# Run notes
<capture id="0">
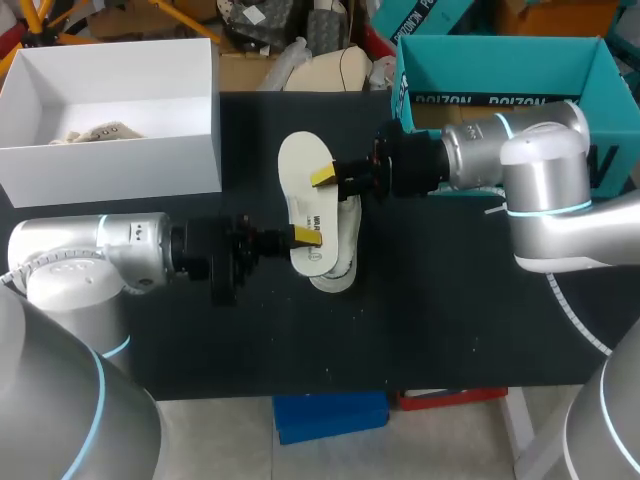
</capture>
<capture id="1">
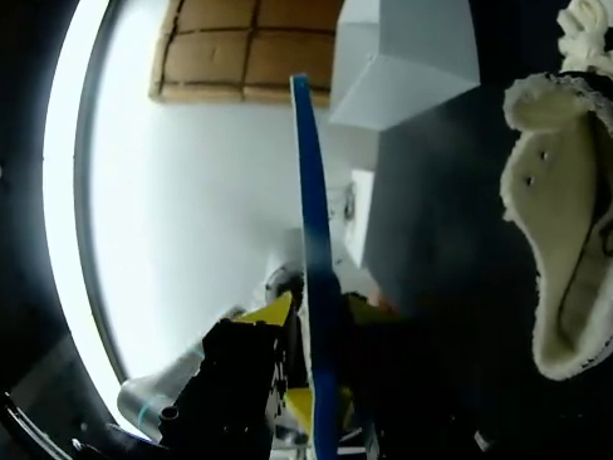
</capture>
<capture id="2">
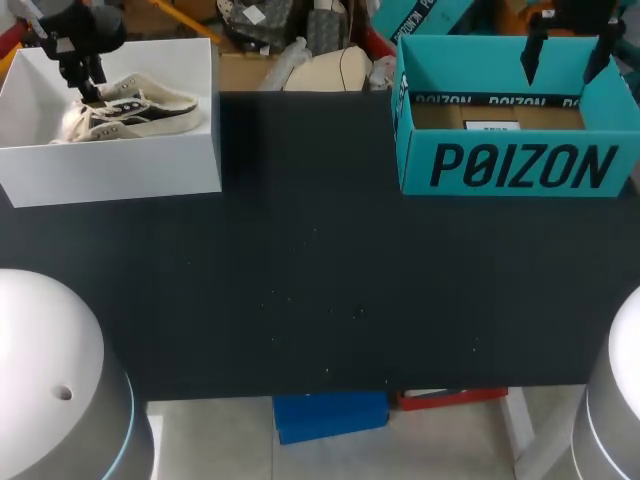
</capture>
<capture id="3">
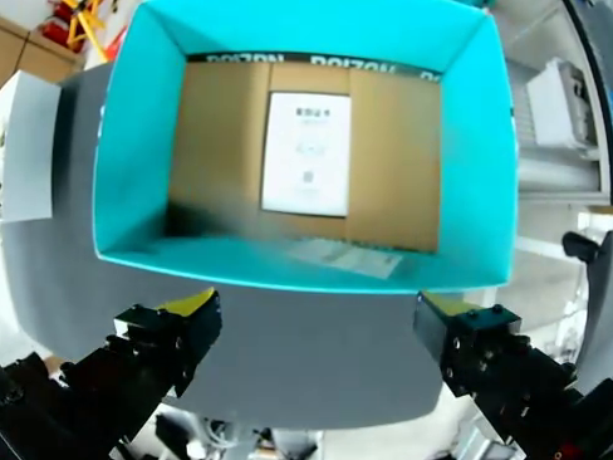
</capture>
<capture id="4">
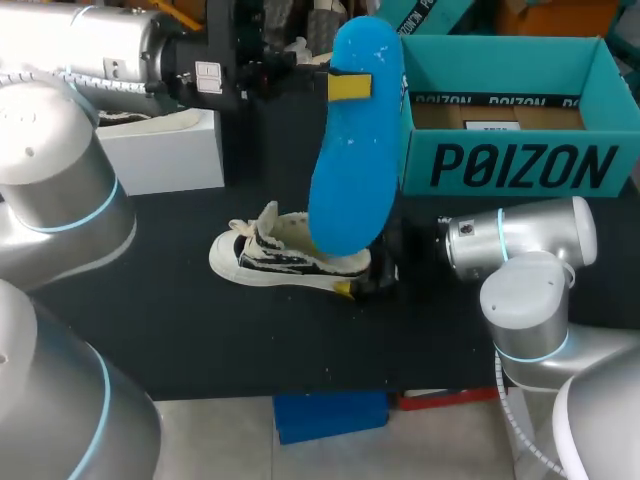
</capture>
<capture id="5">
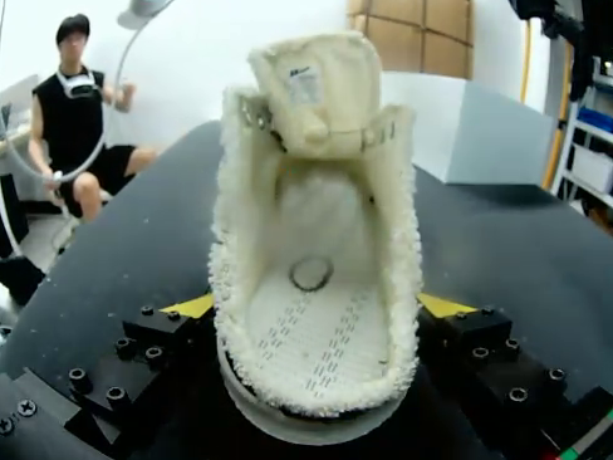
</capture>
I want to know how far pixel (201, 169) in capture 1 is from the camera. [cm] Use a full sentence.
From the lens, pixel (201, 169) in capture 1 is about 146cm away.
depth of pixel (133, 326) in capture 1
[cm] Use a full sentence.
The photo places pixel (133, 326) in capture 1 at a depth of 179cm.
